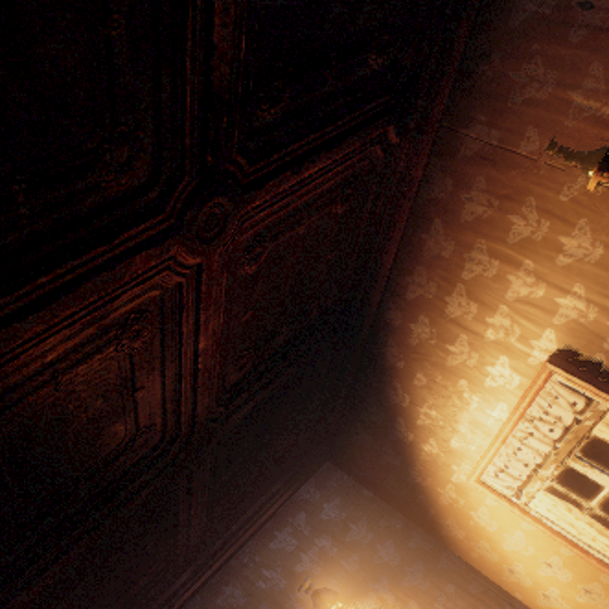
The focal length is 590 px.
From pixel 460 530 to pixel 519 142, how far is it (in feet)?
12.2

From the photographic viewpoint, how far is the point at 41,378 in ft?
7.83

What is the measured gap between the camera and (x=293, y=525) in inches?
237

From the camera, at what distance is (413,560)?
5986mm

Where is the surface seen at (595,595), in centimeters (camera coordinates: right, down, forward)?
(240, 249, 530)

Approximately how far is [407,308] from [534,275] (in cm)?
104

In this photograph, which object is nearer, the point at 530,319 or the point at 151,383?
the point at 151,383

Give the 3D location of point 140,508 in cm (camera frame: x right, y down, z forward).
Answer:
(-114, 142, 384)

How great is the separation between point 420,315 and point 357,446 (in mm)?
1906

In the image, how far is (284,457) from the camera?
6.00 m

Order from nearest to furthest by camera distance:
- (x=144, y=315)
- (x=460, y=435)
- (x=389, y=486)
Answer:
(x=144, y=315) → (x=460, y=435) → (x=389, y=486)

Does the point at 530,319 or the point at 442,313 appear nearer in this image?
the point at 530,319

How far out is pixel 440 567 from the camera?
5.99 m

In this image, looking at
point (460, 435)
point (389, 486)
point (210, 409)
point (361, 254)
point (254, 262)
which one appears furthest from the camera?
point (389, 486)

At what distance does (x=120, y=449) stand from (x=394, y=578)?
371 centimetres

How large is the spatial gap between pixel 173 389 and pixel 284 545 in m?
3.16

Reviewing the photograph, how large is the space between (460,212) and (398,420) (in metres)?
2.18

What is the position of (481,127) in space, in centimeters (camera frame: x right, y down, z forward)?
(105, -108, 409)

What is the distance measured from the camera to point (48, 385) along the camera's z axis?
2.45 m

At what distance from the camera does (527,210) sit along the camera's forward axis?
4163mm

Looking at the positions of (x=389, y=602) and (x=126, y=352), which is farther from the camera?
(x=389, y=602)

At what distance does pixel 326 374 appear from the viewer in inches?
225

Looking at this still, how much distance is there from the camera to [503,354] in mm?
4744
